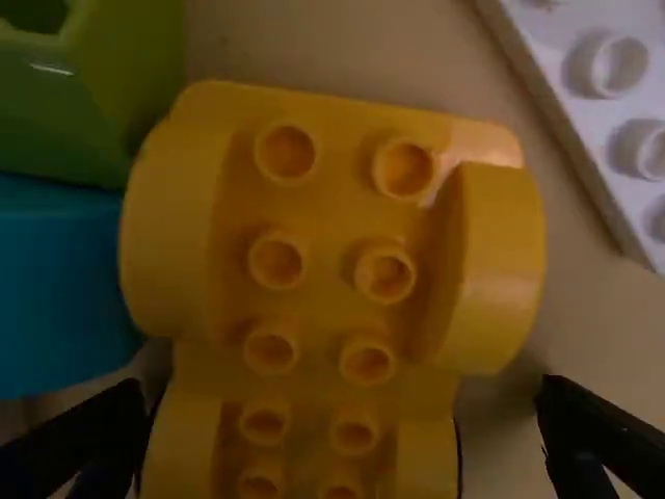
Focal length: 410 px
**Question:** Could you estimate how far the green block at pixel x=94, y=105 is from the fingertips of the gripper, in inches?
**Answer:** 3.0

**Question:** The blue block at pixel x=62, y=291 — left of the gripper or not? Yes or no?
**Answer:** Yes

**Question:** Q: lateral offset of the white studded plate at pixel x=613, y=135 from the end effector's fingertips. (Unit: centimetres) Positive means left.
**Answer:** -4.5

